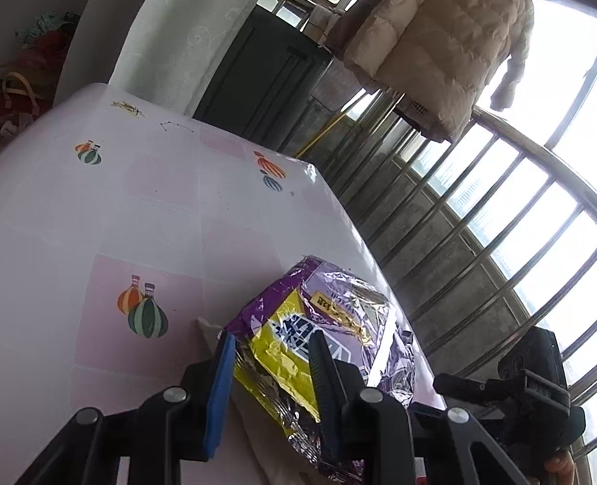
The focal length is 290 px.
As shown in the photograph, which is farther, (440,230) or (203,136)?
(440,230)

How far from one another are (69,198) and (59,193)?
0.041 ft

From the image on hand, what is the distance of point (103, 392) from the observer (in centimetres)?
12.7

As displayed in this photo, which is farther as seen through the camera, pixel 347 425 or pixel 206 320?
pixel 206 320

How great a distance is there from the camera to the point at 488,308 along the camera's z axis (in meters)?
0.854

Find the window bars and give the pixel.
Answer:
(505, 235)

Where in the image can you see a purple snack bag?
(329, 326)

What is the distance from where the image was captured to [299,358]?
0.504 feet

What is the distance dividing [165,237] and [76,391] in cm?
16.7

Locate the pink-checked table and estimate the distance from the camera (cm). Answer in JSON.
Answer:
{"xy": [77, 216], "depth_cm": 20.2}

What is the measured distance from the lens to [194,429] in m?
0.062

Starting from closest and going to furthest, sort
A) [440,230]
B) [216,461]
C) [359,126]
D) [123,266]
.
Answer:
[216,461], [123,266], [440,230], [359,126]

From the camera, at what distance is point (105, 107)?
1.204 ft

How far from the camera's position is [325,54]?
835mm

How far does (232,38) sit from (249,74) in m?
0.139

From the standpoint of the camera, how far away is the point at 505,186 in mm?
851

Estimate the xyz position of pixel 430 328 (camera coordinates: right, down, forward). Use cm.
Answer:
(52.6, 32.1, 102.7)

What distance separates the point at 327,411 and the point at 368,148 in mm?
1651

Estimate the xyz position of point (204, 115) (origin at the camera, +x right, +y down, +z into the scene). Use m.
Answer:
(-0.304, -0.434, 0.883)

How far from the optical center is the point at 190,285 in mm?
233
